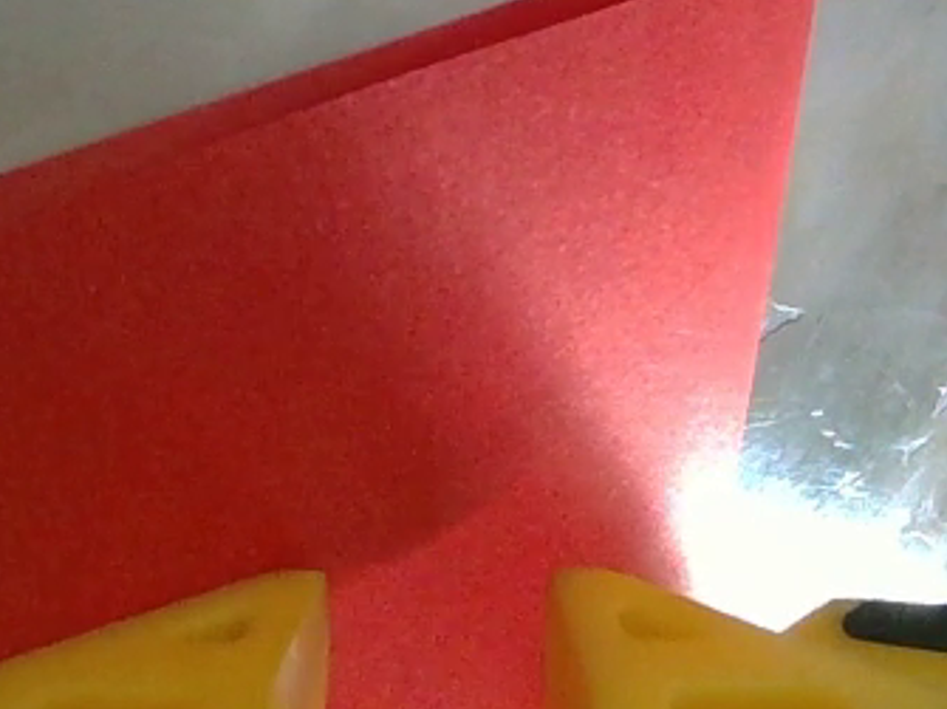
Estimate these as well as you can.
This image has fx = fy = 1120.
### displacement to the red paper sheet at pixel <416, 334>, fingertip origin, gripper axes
left by 1 mm, up by 25 mm, forward by 6 mm

